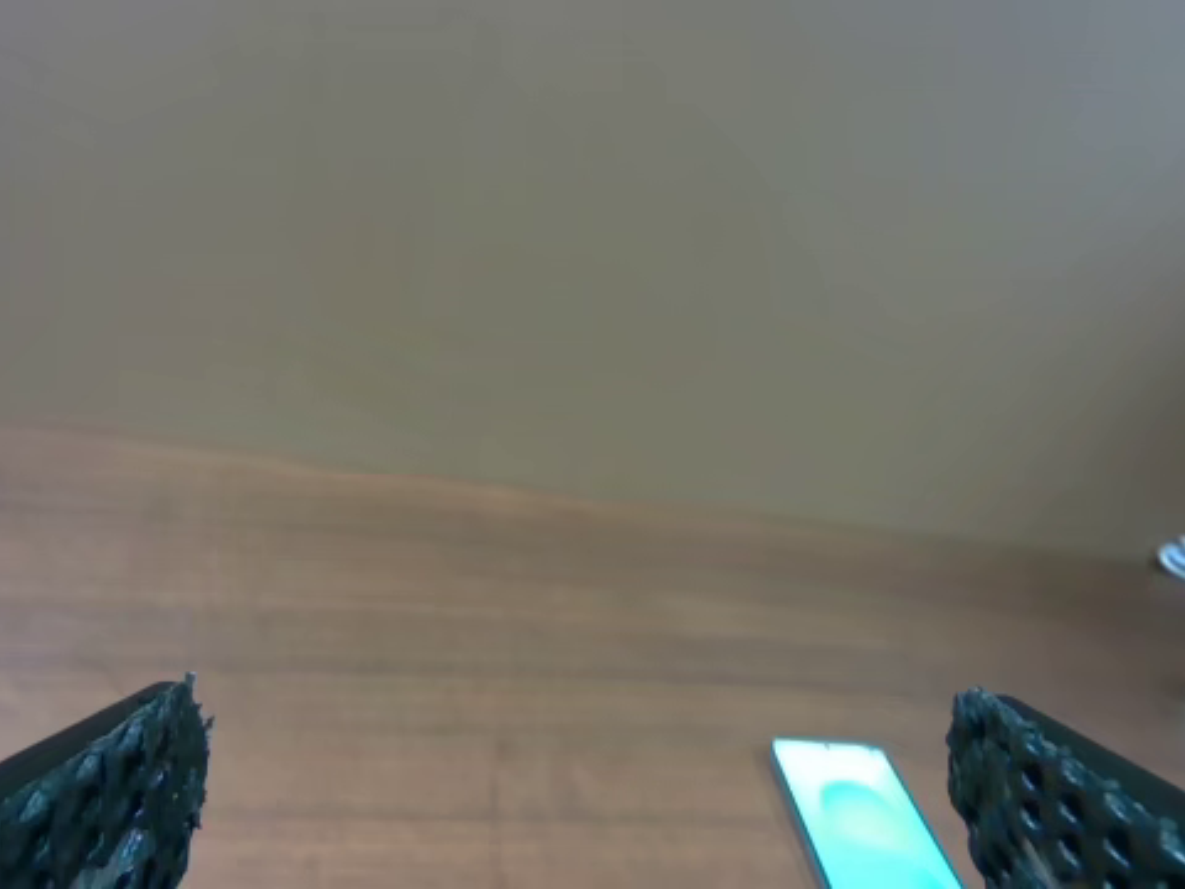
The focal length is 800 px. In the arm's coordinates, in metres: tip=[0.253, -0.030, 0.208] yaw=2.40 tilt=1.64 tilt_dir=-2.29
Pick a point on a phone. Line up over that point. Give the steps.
Phone: at (865, 828)
Spot straight below the gripper: below the picture
Gap right in the picture ≈ 0.185 m
Gap up in the picture ≈ 0.217 m
Picture right, in the arm's axes = (cos(yaw), sin(yaw)) = (cos(2.40), sin(2.40)) = (-0.737, 0.675)
Picture up, in the arm's axes = (-sin(yaw), cos(yaw)) = (-0.675, -0.737)
Move = gap right * picture right + gap up * picture up = 0.185 * (-0.737, 0.675) + 0.217 * (-0.675, -0.737) = (-0.283, -0.035) m
Target = tip + move = (0.253, -0.030) + (-0.283, -0.035) = (-0.030, -0.065) m
Distance to move = sqrt((-0.283)^2 + (-0.035)^2) = 0.285 m
Lined up to begin with (within 0.02 m)? 0.285 >= 0.02, so no
